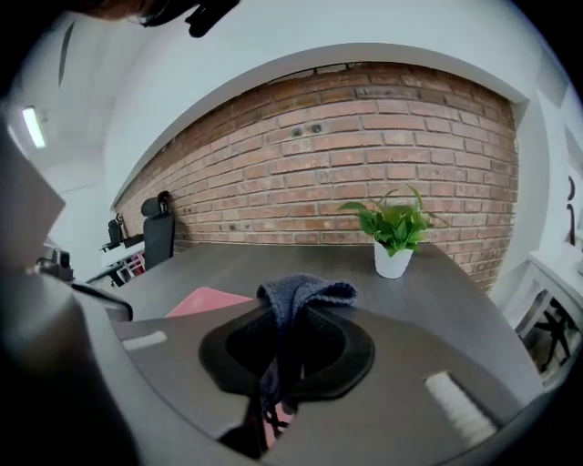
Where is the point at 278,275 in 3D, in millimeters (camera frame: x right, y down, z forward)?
(-38, 144, 394)

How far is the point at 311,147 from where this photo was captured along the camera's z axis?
0.45 meters

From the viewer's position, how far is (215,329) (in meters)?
0.05

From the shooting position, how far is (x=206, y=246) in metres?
0.70

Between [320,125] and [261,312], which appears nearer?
[261,312]

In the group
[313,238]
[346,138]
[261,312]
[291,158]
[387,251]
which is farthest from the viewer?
[313,238]

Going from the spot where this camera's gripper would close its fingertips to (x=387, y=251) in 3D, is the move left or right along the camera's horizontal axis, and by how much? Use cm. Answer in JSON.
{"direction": "right", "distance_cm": 20.6}

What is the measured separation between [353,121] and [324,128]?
0.10 m

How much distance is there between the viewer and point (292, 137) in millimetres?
455

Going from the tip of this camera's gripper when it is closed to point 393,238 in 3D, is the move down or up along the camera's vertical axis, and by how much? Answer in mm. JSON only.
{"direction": "up", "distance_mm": 27}

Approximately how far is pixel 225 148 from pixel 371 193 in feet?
2.11

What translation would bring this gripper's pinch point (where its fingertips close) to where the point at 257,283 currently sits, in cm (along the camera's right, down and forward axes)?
(-8.8, 10.8, 26.0)

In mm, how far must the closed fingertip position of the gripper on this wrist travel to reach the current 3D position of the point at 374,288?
285

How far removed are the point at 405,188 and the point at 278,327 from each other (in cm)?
54.9

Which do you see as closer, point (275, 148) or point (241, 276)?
point (241, 276)

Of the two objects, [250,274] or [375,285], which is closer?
[375,285]

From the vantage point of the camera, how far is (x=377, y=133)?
364 millimetres

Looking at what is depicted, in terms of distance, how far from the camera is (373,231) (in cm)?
31.8

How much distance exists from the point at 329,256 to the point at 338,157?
34.6 cm

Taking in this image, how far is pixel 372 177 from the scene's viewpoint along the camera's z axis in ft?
1.36

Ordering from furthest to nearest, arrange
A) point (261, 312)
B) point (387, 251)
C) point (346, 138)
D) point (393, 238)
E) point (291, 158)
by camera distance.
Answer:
point (291, 158)
point (346, 138)
point (393, 238)
point (387, 251)
point (261, 312)

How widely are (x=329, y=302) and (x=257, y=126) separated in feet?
2.06

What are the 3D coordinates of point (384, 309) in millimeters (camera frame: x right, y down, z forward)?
(190, 168, 220)

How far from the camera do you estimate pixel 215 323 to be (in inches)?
2.18

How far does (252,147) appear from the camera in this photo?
51.2 cm

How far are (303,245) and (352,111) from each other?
54.0cm

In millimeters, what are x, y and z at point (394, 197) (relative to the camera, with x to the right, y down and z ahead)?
(365, -102, 409)
